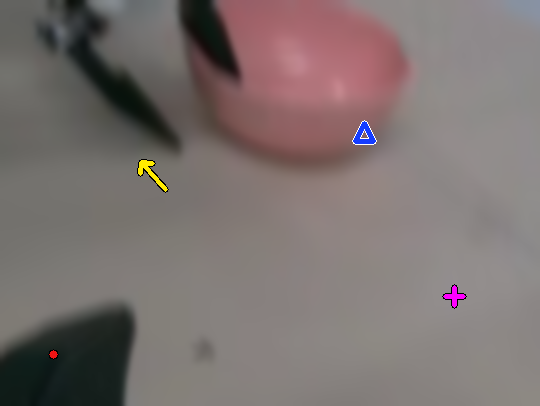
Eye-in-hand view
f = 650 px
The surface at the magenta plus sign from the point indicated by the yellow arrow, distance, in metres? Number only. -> 0.175
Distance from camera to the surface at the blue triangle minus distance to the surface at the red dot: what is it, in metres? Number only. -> 0.298
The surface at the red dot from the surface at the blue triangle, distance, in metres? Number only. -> 0.314
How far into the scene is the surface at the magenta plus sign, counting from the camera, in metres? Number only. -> 0.319
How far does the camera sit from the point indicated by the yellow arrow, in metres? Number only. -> 0.340
